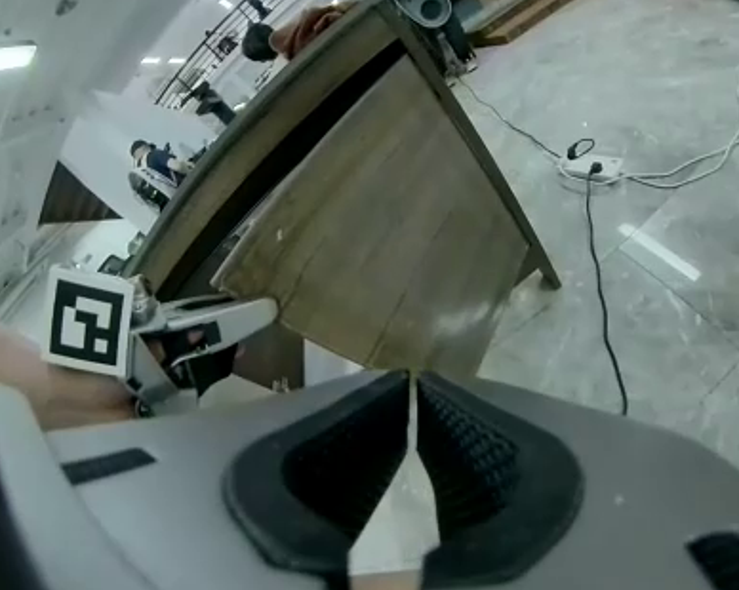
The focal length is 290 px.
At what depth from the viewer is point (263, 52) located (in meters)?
1.280

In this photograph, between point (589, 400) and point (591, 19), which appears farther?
point (591, 19)

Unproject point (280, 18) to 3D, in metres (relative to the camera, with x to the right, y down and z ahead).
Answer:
(-2.213, -5.774, 4.416)

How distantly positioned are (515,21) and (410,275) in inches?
117.52

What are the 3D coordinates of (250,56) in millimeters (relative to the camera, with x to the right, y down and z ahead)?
(-766, -1345, 1298)

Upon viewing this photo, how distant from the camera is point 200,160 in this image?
0.363 metres

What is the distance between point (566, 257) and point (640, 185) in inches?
13.08

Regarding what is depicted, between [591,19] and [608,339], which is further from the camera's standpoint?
[591,19]

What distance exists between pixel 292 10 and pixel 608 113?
22.927ft

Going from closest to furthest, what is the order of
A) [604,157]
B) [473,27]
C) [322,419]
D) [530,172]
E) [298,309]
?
[322,419] < [298,309] < [604,157] < [530,172] < [473,27]

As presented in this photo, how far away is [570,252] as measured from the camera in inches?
26.93

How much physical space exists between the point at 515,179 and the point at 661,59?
0.968 meters

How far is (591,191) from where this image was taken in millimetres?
695

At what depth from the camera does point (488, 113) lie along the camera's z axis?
1.348 meters

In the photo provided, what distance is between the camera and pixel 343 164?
0.985ft

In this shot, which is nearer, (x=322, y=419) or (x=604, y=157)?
(x=322, y=419)

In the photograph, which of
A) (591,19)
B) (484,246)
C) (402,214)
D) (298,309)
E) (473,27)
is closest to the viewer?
(298,309)

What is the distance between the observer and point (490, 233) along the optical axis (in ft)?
1.544

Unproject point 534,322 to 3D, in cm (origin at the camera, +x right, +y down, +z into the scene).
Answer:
(42.5, 8.7, 68.6)

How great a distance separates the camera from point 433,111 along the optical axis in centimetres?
35.0

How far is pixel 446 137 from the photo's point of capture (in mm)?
372

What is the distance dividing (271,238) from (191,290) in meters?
0.350

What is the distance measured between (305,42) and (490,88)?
1801mm
